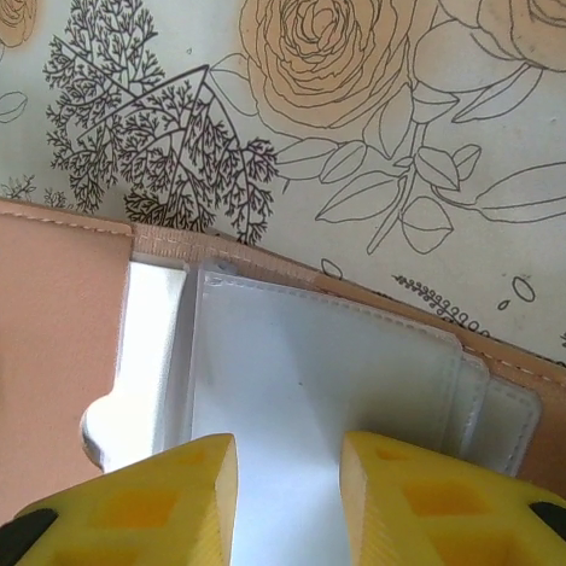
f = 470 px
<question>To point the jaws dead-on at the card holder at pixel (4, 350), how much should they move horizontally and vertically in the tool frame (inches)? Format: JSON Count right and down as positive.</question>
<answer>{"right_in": -2.6, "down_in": -0.5}</answer>
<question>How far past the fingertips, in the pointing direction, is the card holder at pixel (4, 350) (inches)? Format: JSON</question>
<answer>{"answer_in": 0.8}</answer>
